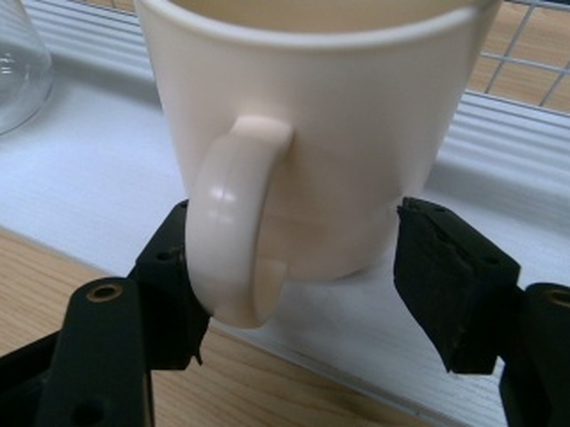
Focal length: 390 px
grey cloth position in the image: not visible
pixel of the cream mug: 317,134
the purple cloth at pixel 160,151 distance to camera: purple cloth not visible
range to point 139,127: 179 millimetres
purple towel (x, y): not in the image
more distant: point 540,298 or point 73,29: point 73,29
